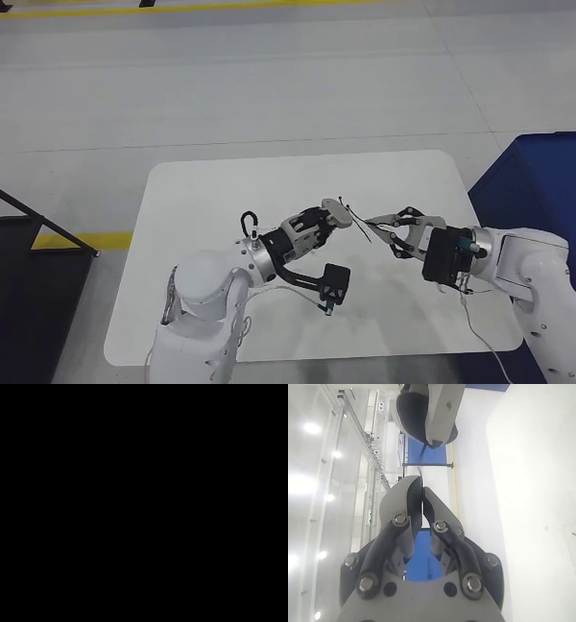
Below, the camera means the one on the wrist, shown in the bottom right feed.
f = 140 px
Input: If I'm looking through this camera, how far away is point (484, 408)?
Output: Around 1.85 m.
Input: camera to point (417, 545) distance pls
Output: Around 2.86 m.
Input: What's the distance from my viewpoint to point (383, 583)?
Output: Around 0.06 m.
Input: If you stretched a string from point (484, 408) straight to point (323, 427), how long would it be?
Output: Around 4.71 m.
